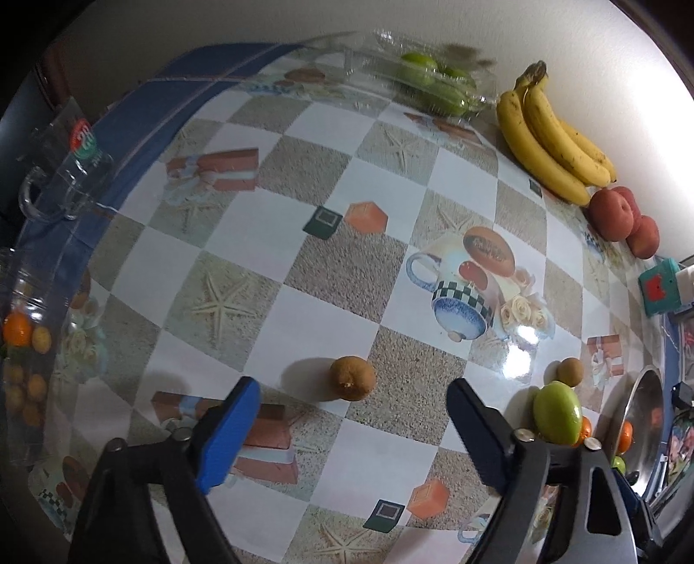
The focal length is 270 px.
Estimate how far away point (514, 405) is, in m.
0.17
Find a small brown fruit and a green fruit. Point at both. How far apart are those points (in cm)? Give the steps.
Small brown fruit: at (352, 378), depth: about 13.6 cm
Green fruit: at (558, 412), depth: about 13.6 cm
Gap in the image plane: about 15.1 cm
Depth gap = 13.6 - 13.6 = 0.0 cm
Straight-line distance = sqrt(gap in the image plane^2 + depth gap^2) = sqrt(15.1^2 + 0.0^2) = 15.1 cm
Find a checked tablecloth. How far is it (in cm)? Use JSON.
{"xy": [330, 278], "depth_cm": 17.2}
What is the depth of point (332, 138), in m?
0.20
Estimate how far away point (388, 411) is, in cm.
15.5
